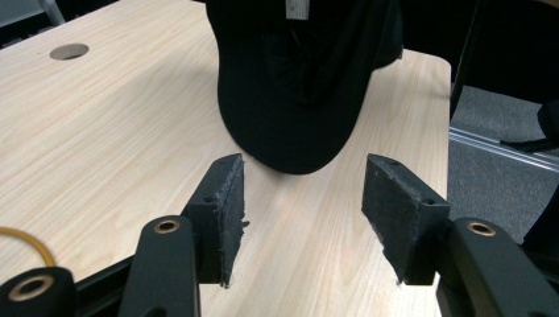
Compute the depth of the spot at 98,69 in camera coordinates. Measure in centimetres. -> 38 cm
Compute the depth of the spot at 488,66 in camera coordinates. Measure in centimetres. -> 123 cm
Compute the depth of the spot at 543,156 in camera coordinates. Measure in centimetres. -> 133 cm
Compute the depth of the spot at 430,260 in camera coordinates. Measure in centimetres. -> 8 cm
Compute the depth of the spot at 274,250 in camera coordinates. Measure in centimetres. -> 22 cm
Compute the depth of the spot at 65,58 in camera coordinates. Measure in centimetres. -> 39 cm
